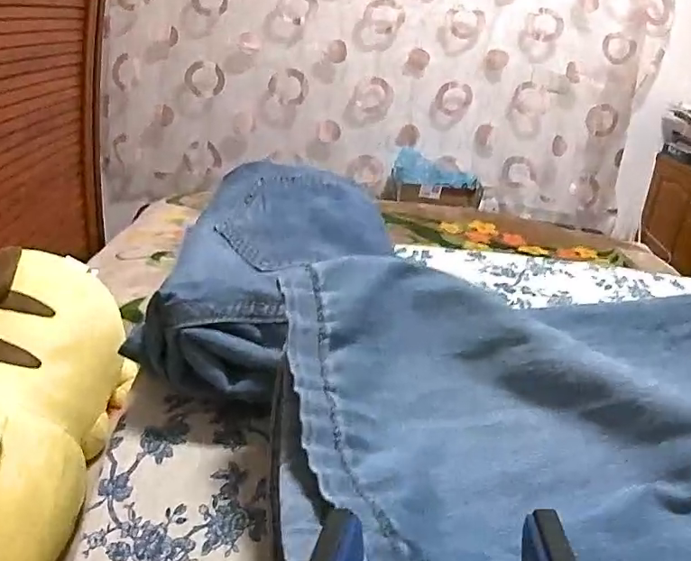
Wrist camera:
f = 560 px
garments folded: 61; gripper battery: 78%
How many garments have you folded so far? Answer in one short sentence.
I have folded 61 garments so far.
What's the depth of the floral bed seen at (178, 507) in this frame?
The floral bed seen at (178, 507) sits about 0.225 m away.
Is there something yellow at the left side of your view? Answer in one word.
Yes
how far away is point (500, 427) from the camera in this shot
0.230 m or so.
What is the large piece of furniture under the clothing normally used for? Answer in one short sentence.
It is normally used for sleeping or resting on.
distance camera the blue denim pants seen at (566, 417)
Somewhere near 0.235 m.
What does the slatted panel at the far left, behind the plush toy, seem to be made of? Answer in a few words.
Reddish-brown wood
